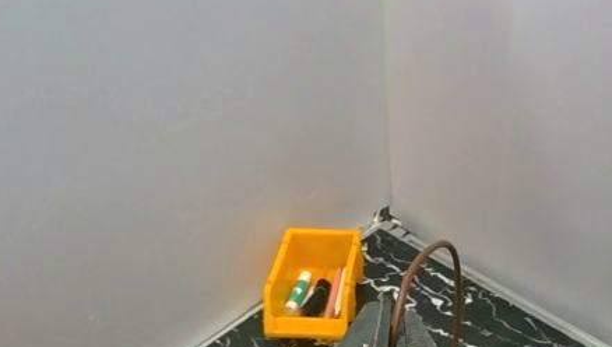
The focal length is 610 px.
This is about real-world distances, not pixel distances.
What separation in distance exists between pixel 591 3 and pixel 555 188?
0.248 metres

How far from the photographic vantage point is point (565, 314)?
0.834m

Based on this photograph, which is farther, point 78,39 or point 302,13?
point 302,13

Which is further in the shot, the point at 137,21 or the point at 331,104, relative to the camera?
the point at 331,104

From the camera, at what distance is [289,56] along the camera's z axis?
850mm

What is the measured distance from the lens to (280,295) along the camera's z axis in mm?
902

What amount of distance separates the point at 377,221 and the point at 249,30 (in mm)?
444

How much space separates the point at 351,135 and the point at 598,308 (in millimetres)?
461

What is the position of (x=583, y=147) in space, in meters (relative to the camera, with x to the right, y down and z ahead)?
(0.344, -0.034, 0.715)

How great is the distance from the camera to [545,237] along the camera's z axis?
824 millimetres

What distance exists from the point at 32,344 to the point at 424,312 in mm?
514

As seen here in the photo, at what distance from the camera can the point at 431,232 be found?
40.99 inches

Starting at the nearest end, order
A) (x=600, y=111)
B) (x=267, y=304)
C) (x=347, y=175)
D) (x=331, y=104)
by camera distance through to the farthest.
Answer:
1. (x=600, y=111)
2. (x=267, y=304)
3. (x=331, y=104)
4. (x=347, y=175)

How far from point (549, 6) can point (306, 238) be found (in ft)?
1.614

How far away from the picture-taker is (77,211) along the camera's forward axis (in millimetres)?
740

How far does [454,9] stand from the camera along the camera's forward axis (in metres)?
0.797

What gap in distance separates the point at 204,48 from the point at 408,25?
29.5cm

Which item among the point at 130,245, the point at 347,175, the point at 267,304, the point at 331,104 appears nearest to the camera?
the point at 130,245

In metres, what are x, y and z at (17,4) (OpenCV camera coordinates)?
(-0.267, -0.156, 0.635)

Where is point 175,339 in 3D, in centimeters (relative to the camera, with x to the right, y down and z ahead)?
(-18.5, 24.0, 89.0)

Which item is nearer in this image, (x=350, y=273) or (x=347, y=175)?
(x=350, y=273)

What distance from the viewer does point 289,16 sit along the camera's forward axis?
2.715 feet

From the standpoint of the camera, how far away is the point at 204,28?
0.761 meters
